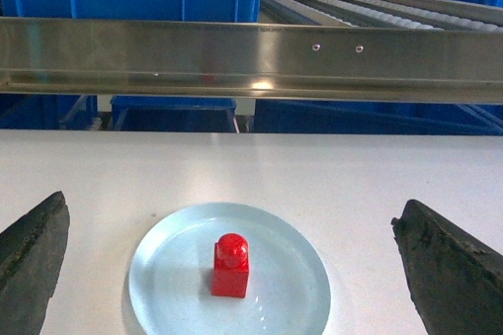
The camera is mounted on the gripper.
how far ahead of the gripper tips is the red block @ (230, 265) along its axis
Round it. Roughly 16 centimeters ahead of the tips.
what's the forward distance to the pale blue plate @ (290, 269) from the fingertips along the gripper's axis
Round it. Looks like 18 centimeters.
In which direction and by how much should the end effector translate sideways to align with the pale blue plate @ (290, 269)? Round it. Around 8 centimeters to the right.
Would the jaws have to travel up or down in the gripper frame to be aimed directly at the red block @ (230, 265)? You'd move down.
